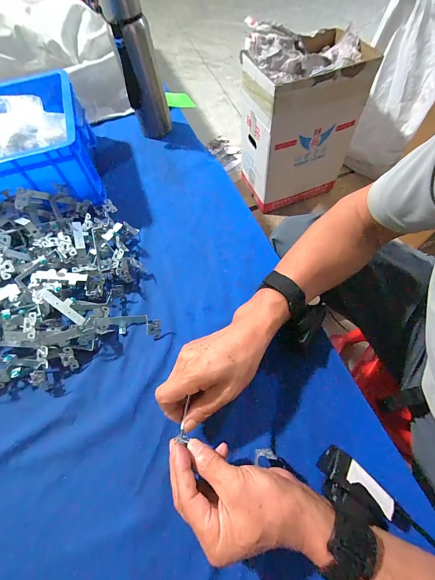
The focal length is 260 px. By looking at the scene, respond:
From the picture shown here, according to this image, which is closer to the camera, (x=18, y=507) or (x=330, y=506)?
(x=330, y=506)

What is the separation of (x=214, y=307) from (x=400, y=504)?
304mm

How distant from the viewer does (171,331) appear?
37.2 centimetres

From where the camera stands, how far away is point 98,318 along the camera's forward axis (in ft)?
1.20

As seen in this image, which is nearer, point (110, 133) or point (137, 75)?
point (137, 75)

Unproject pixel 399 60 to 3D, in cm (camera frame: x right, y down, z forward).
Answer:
(74.7, -94.5, 105.4)

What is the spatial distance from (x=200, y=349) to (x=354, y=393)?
0.695 ft

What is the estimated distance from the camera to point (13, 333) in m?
0.33

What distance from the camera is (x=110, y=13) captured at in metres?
0.43

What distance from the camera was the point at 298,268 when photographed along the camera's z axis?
317mm

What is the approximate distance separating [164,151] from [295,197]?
33.72 inches

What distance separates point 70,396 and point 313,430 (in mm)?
318

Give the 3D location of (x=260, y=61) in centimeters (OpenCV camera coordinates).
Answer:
(16.1, -86.4, 97.1)

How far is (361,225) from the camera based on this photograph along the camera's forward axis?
323 mm

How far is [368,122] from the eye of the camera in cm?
118.4

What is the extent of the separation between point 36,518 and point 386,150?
5.346 feet

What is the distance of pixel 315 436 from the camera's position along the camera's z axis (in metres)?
0.32

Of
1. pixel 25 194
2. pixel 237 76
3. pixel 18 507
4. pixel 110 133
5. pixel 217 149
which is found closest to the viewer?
pixel 18 507

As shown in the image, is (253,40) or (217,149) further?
(217,149)

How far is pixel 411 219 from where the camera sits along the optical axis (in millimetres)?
280

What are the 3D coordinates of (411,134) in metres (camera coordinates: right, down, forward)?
(0.859, -0.690, 1.135)

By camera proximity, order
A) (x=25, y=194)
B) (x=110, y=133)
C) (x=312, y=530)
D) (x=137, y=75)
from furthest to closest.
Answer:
(x=110, y=133) → (x=137, y=75) → (x=25, y=194) → (x=312, y=530)

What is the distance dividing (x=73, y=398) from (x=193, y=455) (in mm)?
188
